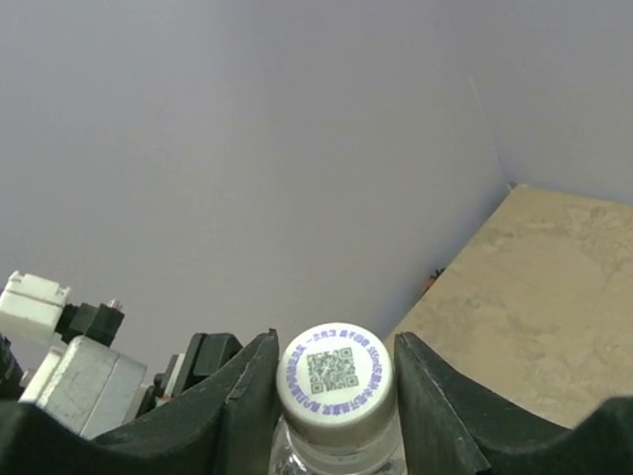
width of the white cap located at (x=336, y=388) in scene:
2.6 centimeters
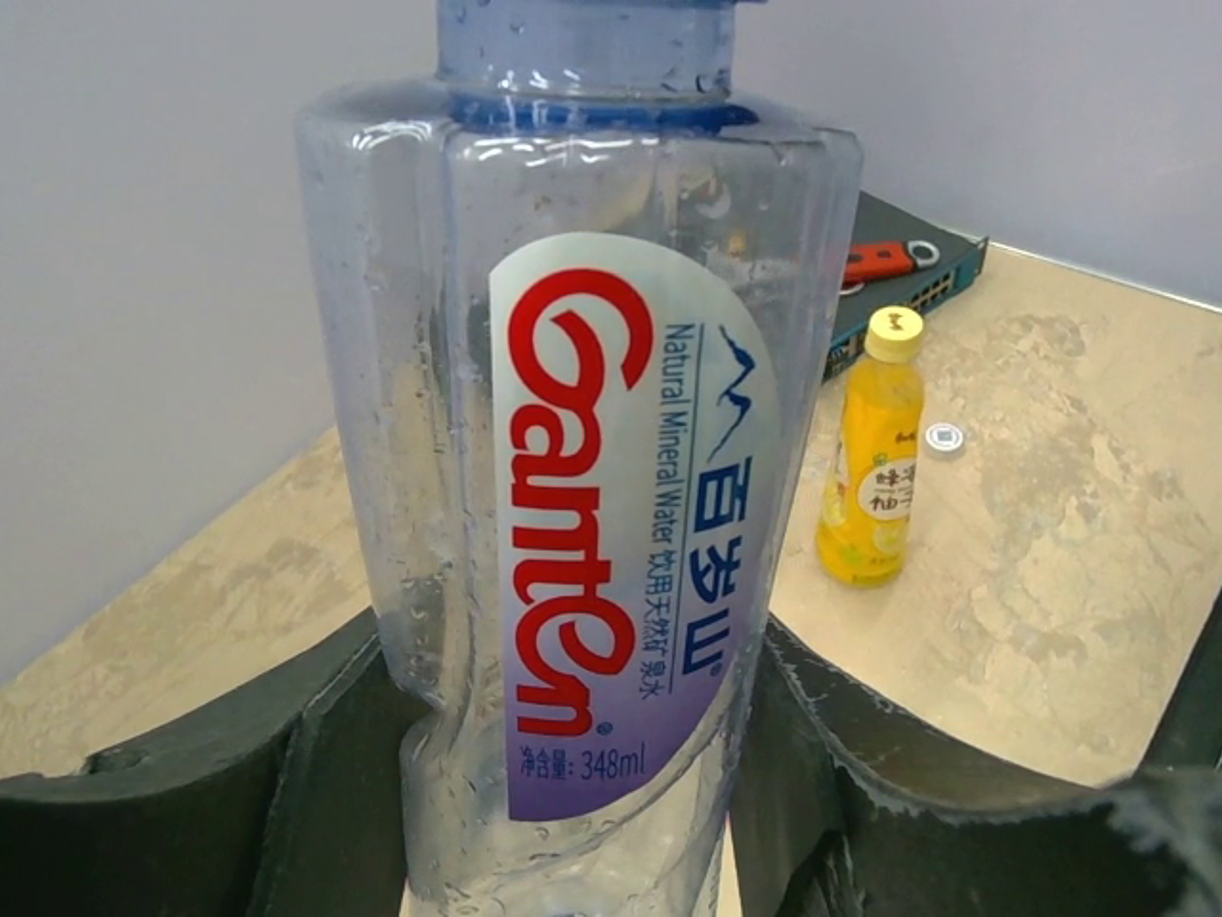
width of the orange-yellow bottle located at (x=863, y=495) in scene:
4.8 centimeters
